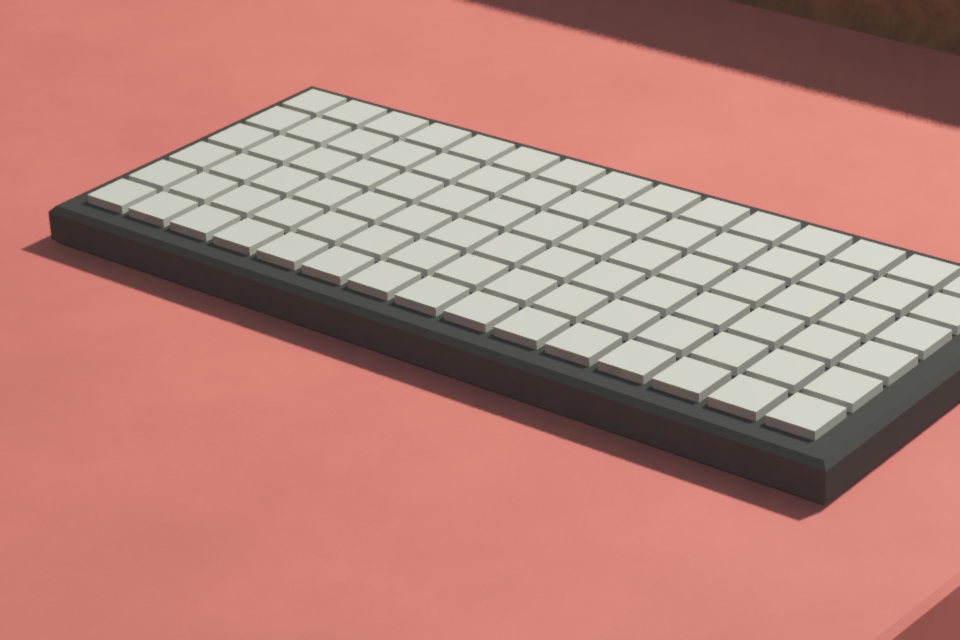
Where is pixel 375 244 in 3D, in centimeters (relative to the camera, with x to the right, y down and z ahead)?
(-3.3, -2.4, 85.0)

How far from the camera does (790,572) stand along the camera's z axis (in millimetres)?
701

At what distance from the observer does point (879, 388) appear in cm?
75.6

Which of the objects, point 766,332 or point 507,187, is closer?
point 766,332

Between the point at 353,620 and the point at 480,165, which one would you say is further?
the point at 480,165

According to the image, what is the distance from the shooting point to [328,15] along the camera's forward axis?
1087 mm

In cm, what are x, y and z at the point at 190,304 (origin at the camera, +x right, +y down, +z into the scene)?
(-9.1, -0.5, 85.6)

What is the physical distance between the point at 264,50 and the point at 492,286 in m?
0.268

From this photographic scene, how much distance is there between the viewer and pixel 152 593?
704 mm

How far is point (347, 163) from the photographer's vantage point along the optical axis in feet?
2.987

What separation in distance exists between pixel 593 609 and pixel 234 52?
42.4 centimetres

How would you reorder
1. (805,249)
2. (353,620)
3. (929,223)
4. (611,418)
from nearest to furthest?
(353,620)
(611,418)
(805,249)
(929,223)

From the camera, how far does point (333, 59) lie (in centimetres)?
104.3

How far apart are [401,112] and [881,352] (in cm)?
24.6

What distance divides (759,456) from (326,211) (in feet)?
0.672

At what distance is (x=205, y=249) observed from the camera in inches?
33.83

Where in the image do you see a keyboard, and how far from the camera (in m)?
[552, 283], 0.820 m

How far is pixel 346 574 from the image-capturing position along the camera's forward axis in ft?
2.326
